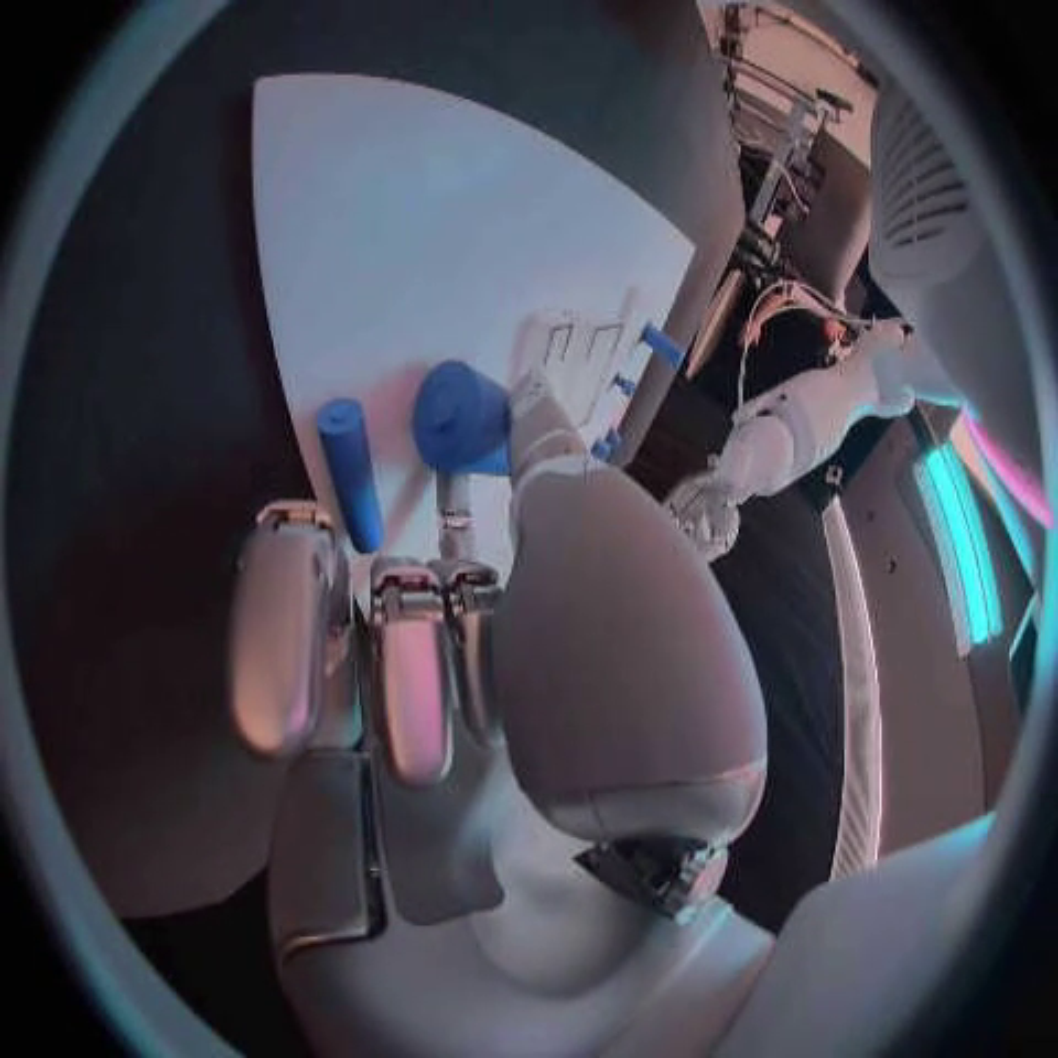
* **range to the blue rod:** 8 cm.
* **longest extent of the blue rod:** 5 cm.
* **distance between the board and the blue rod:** 6 cm.
